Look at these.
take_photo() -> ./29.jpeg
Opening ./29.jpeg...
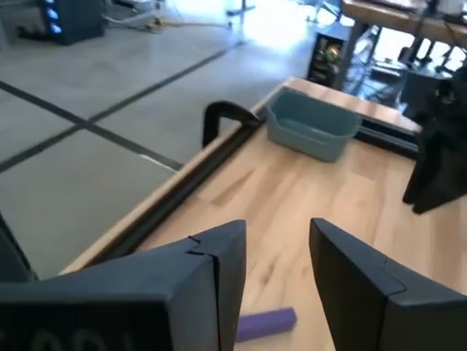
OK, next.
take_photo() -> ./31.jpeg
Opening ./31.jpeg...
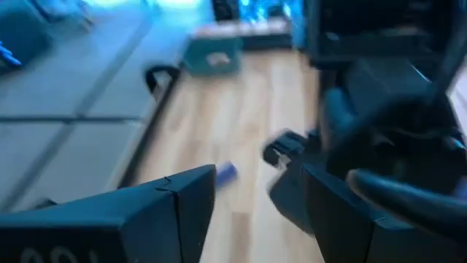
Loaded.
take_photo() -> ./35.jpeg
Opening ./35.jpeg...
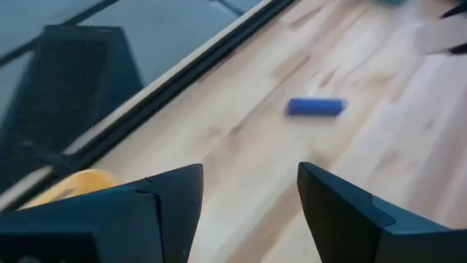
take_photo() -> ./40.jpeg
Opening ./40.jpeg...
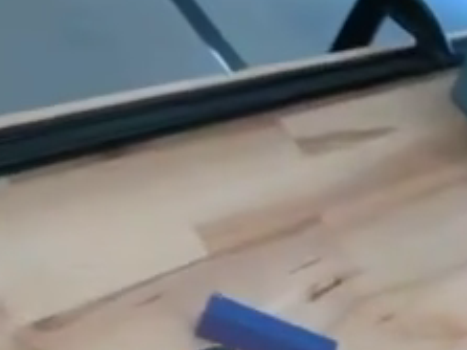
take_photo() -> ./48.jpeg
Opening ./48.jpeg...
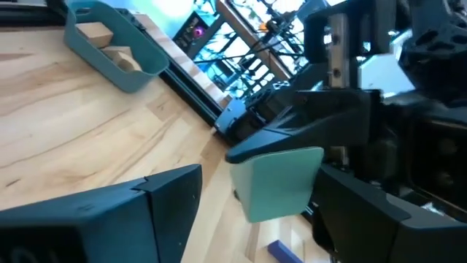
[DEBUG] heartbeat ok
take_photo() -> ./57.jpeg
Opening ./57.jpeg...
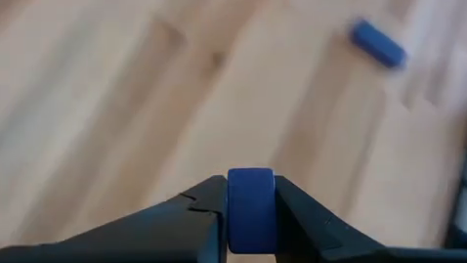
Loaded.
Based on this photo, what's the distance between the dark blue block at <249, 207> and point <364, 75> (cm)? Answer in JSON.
{"estimate_cm": 34}

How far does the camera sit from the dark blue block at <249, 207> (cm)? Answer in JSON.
{"estimate_cm": 9}

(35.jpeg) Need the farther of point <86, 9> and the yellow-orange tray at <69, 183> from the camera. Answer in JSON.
{"estimate": "point <86, 9>"}

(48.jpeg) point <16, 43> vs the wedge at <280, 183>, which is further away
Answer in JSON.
{"estimate": "point <16, 43>"}

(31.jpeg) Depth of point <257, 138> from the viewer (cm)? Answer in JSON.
{"estimate_cm": 47}

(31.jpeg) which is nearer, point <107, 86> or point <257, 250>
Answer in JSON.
{"estimate": "point <257, 250>"}

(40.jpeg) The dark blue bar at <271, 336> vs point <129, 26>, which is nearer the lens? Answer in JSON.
{"estimate": "dark blue bar at <271, 336>"}

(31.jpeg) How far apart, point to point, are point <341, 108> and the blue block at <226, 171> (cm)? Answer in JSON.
{"estimate_cm": 29}

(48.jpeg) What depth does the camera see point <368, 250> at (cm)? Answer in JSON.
{"estimate_cm": 7}

